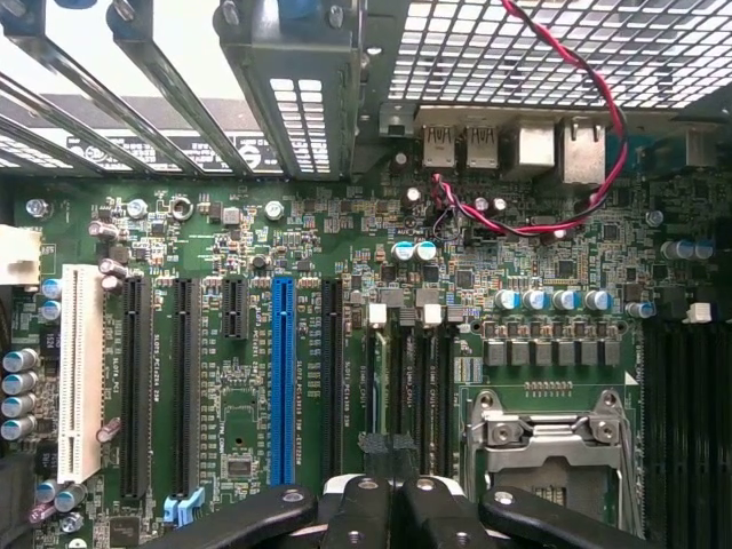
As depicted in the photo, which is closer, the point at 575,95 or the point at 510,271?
the point at 575,95

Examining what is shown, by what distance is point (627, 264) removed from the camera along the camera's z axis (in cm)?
20.4

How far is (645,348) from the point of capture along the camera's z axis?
0.202m

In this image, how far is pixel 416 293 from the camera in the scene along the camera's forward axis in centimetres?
19.6

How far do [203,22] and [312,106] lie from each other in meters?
0.034

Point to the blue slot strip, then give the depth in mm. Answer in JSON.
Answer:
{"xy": [283, 390], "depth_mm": 188}

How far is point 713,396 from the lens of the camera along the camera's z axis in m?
0.202

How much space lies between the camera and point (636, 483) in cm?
20.0

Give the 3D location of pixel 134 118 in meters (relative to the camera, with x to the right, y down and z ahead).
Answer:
(-0.067, -0.047, 0.129)

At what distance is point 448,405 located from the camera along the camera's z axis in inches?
7.70

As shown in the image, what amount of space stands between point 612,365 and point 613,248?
53 millimetres

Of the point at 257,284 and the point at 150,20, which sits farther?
the point at 257,284

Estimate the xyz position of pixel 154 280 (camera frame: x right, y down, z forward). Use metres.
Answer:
(-0.091, 0.000, 0.193)

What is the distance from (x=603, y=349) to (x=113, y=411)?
214 mm

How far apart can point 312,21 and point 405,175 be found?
0.378ft

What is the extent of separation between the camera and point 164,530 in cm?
18.9

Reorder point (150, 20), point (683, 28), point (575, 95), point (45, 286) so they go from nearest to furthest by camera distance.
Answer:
point (150, 20) < point (683, 28) < point (575, 95) < point (45, 286)

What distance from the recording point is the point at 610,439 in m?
0.196
